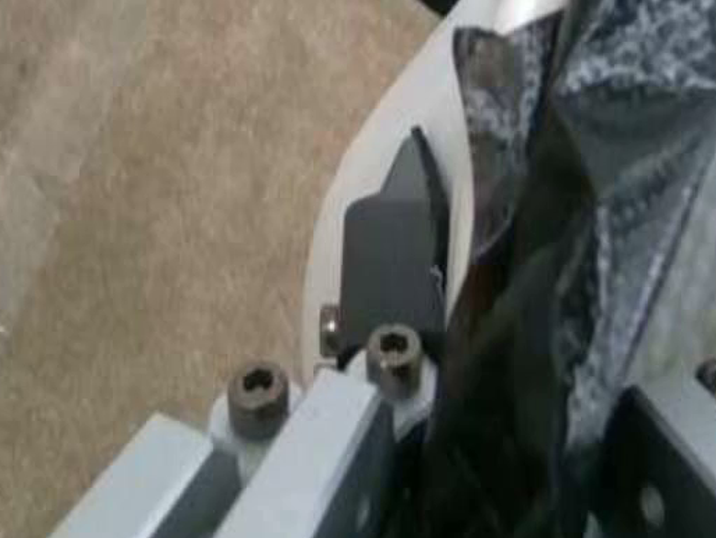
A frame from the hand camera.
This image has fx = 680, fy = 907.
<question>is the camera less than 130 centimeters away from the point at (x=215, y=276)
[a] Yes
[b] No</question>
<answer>a</answer>
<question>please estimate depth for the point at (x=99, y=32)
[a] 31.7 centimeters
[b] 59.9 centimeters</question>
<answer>b</answer>
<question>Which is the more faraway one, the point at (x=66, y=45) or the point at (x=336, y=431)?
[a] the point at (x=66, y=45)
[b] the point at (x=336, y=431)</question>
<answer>a</answer>
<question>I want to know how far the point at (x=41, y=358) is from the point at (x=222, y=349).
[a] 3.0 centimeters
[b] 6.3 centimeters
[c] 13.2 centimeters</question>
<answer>c</answer>
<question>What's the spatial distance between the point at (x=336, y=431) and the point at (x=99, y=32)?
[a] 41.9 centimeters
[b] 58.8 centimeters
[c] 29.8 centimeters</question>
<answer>b</answer>
